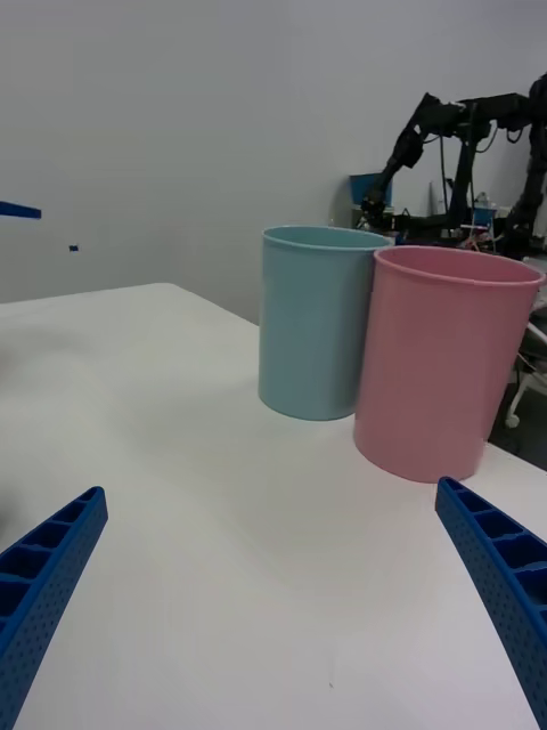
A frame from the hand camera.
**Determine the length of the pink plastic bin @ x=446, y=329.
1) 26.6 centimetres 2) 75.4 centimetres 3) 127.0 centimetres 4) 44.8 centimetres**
1)

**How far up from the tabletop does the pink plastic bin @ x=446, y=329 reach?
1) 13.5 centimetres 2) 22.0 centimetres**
2)

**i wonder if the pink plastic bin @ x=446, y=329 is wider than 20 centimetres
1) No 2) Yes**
1)

